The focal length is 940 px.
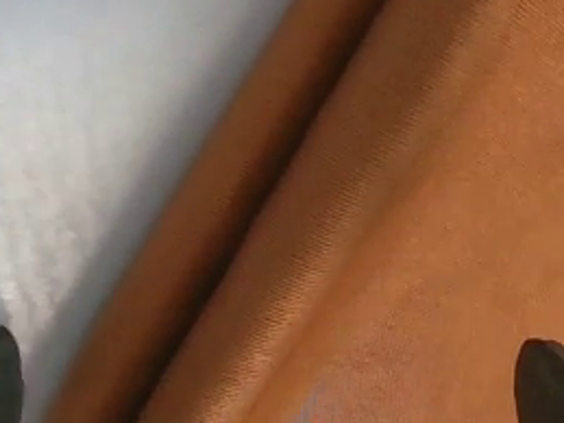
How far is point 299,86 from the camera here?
0.486 feet

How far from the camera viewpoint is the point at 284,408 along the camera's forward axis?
7.36 inches

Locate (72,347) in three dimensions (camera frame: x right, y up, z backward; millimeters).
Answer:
(-36, -23, -158)

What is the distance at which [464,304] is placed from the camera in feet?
0.64

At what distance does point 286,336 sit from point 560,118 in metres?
0.07

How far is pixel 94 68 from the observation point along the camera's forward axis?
0.438 ft

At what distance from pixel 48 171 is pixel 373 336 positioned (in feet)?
0.26

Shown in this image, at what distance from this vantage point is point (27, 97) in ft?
0.43

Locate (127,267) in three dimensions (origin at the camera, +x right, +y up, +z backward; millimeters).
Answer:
(-26, -9, -154)

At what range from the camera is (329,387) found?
190 mm

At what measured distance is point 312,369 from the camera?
0.18 m

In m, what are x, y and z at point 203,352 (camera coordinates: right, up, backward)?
(-0.014, -0.025, -0.162)

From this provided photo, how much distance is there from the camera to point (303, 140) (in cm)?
15.2

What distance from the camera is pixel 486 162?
17.5cm
